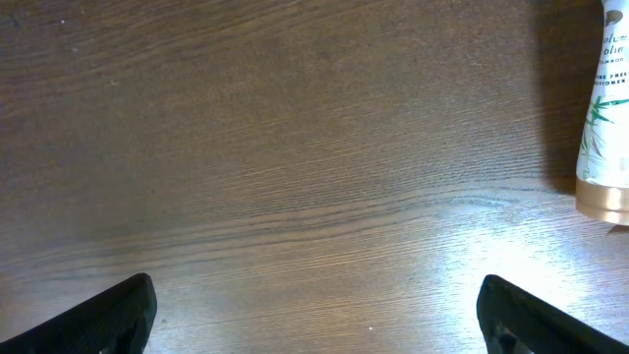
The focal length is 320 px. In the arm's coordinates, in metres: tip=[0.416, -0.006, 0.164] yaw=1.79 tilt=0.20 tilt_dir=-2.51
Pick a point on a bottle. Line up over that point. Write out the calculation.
Bottle: at (608, 108)
Where the gripper would land: (329, 168)
Error right in the image: about 0.167 m
Error up in the image: about 0.051 m
Image right, in the arm's axes = (cos(yaw), sin(yaw)) = (cos(1.79), sin(1.79)) = (-0.217, 0.976)
Image up, in the arm's axes = (-sin(yaw), cos(yaw)) = (-0.976, -0.217)
Move = error right * image right + error up * image up = 0.167 * (-0.217, 0.976) + 0.051 * (-0.976, -0.217) = (-0.086, 0.152) m
Goal = tip + move = (0.416, -0.006) + (-0.086, 0.152) = (0.330, 0.146) m
Distance to move = sqrt((-0.086)^2 + 0.152^2) = 0.175 m
Lined up to begin with (within 0.02 m)? 0.175 >= 0.02, so no
